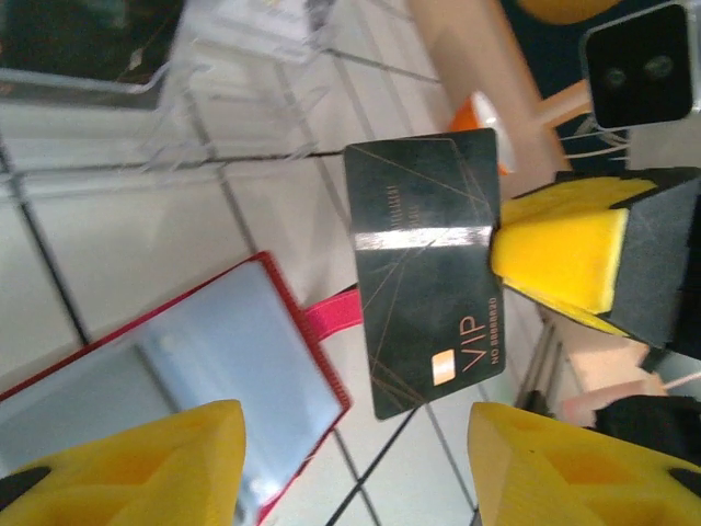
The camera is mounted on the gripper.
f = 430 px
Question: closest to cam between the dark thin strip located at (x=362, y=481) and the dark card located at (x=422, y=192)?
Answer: the dark card

